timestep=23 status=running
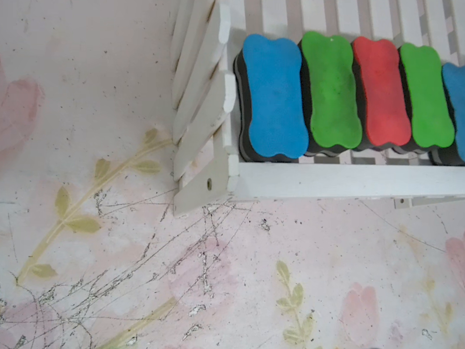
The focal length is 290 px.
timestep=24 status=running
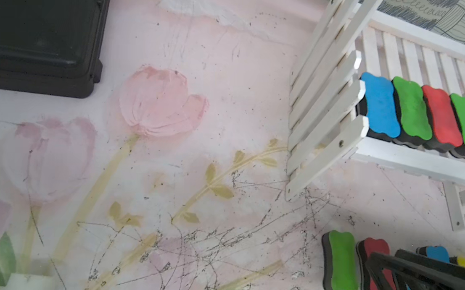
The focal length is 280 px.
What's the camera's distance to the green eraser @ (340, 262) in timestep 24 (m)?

0.324

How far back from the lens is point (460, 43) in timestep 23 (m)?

0.274

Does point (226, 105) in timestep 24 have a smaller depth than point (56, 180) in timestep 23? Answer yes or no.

no

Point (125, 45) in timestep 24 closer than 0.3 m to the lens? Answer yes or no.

no

